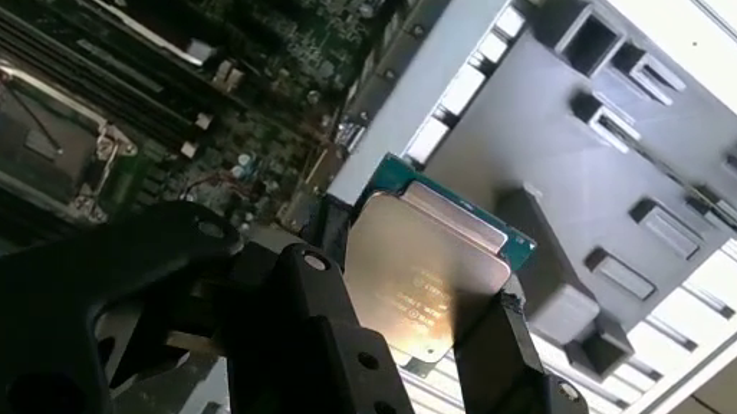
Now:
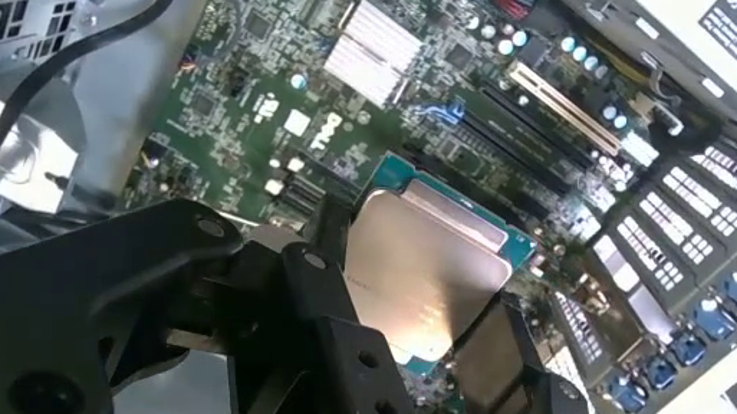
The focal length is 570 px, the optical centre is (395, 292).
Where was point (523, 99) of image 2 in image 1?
out of view
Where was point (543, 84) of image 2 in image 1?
out of view
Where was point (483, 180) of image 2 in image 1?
[203, 2]
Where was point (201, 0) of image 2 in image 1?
out of view
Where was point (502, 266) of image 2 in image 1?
moved
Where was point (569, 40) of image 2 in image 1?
out of view
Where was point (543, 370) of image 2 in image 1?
on the gripper
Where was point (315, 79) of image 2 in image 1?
out of view
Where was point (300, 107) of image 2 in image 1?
out of view
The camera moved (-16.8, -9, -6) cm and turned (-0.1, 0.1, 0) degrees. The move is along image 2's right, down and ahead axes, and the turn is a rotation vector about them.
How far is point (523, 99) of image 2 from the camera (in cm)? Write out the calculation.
Same point in image 1: out of view, so can't triangulate
Estimated depth ≈ 33.9 cm
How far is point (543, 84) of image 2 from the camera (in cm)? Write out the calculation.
Same point in image 1: out of view, so can't triangulate
Estimated depth ≈ 33.2 cm
